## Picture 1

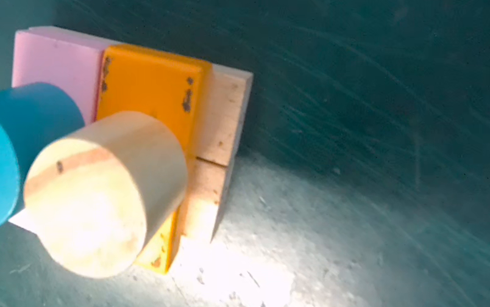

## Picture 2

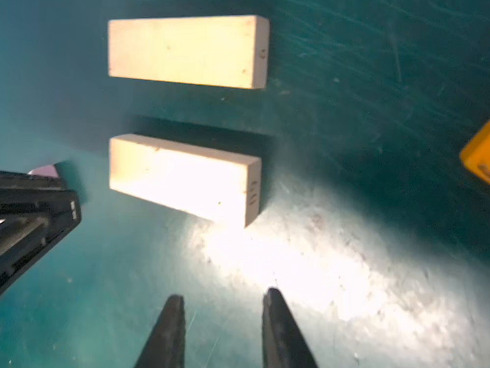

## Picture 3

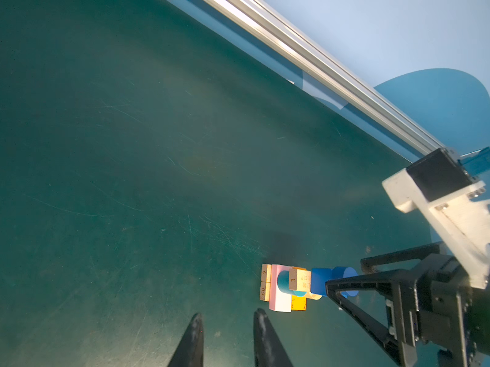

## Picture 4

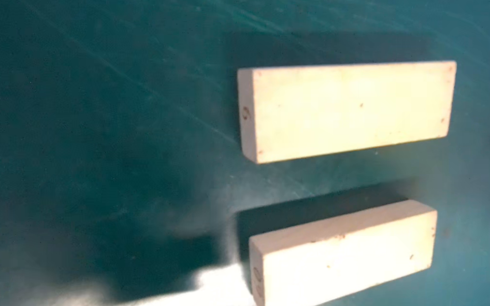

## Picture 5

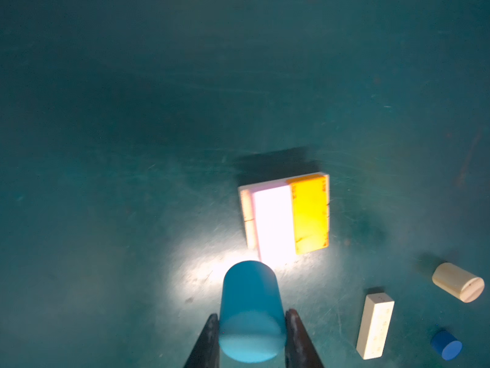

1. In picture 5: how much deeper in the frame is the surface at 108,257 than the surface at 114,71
2.4 centimeters
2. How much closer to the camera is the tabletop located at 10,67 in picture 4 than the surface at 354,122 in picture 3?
46.4 centimeters
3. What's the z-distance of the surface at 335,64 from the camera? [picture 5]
17.2 centimeters
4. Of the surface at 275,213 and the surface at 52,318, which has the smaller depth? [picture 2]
the surface at 275,213
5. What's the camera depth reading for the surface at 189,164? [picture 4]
10.5 centimeters
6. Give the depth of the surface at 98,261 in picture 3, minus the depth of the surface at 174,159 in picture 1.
11.3 centimeters
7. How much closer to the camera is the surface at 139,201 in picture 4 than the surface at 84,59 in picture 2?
6.6 centimeters
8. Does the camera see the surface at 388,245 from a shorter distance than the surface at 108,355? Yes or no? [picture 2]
yes
